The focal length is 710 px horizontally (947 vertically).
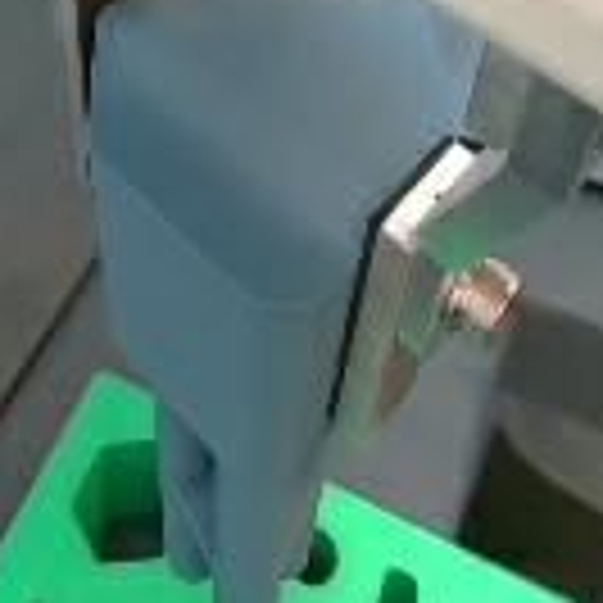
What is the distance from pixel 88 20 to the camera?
14.5cm

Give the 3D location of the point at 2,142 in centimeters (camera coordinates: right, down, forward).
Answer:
(-17.2, -7.0, 39.8)

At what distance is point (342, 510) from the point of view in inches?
12.40

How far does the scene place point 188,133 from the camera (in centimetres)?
13.4

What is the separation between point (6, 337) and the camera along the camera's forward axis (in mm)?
395

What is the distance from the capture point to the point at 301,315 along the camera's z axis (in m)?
0.120

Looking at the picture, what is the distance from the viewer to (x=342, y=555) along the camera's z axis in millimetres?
303

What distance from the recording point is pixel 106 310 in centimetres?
43.5

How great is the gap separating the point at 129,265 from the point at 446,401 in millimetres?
297

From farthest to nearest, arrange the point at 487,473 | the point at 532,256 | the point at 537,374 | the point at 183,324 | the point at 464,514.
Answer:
the point at 532,256 > the point at 537,374 > the point at 464,514 > the point at 487,473 > the point at 183,324

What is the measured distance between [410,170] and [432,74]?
0.073ft

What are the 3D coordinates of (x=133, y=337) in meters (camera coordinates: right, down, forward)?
(-0.038, 0.006, 0.158)

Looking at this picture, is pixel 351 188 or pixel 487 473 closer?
pixel 351 188

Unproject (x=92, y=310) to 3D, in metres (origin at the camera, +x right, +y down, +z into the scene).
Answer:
(-0.130, 0.004, 0.434)

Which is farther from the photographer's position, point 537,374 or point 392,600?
point 537,374

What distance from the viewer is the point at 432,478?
386 mm

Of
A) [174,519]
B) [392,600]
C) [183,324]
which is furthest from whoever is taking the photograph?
[392,600]

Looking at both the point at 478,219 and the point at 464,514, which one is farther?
the point at 464,514

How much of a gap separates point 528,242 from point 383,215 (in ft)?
1.260

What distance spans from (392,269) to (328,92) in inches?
1.30

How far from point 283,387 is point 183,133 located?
40 millimetres

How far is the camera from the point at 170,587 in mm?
288

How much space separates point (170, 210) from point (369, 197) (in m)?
0.035
